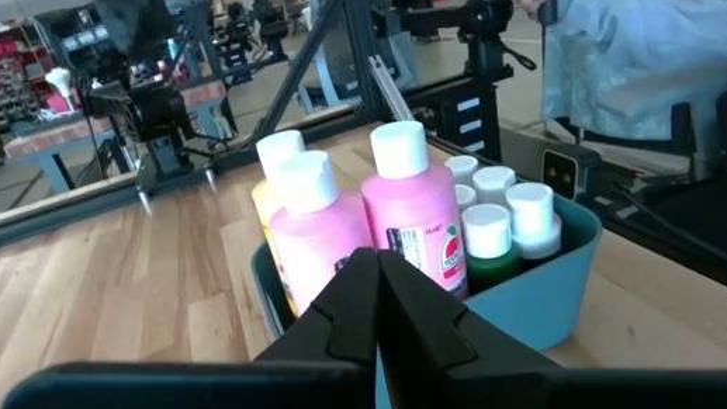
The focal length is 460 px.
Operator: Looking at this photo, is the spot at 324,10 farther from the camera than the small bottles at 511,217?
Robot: yes
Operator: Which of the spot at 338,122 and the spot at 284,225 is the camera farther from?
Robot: the spot at 338,122
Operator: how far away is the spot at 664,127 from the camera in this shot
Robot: 2.141 m
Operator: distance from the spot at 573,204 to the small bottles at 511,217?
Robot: 0.045 m
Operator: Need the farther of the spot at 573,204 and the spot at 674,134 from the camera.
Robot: the spot at 674,134
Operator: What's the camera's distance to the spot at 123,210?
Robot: 0.681 m
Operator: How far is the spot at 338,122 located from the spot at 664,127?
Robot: 1.965 m
